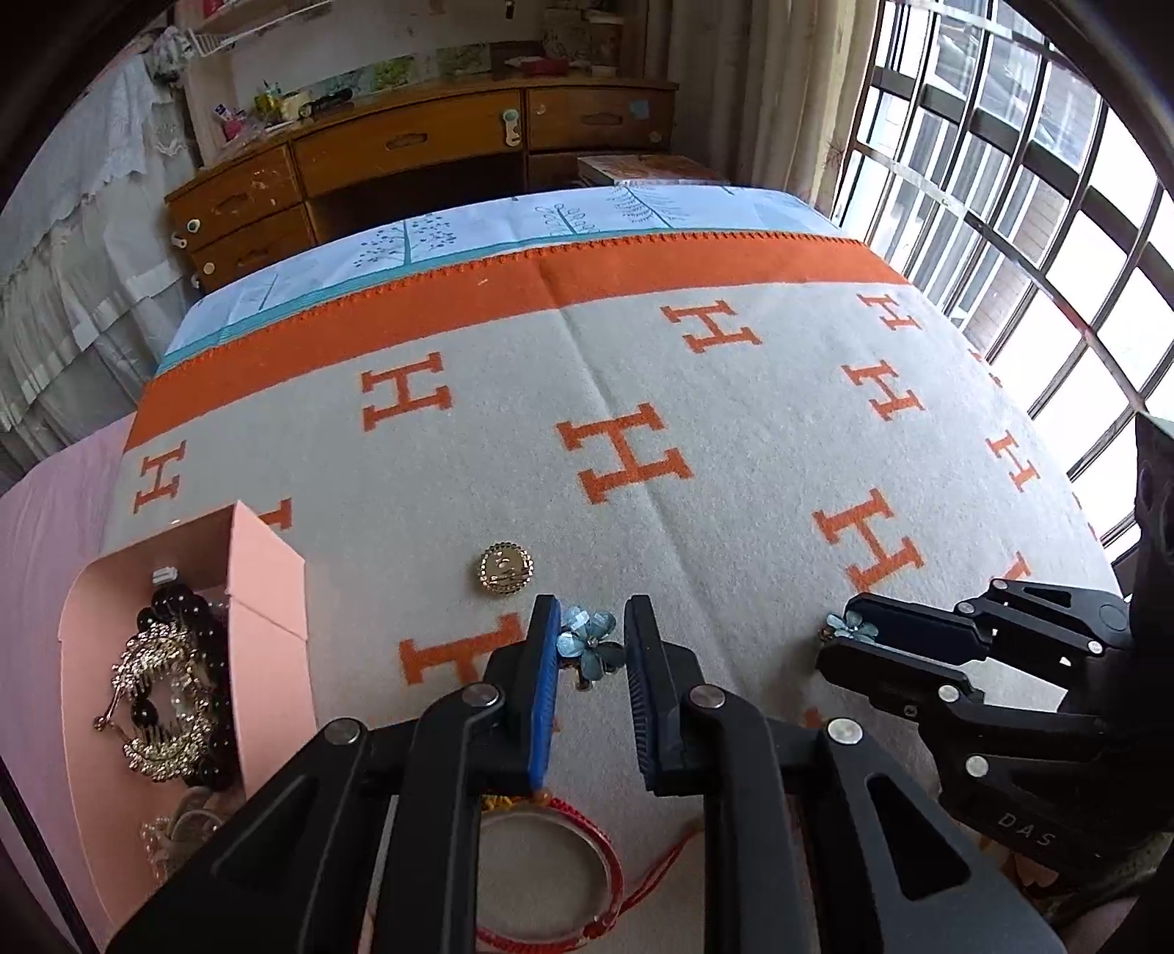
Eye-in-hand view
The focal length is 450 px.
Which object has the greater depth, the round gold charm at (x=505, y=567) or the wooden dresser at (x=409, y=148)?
the wooden dresser
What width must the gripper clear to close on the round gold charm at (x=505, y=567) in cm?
2 cm
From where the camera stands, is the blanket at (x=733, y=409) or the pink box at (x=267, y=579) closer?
the pink box
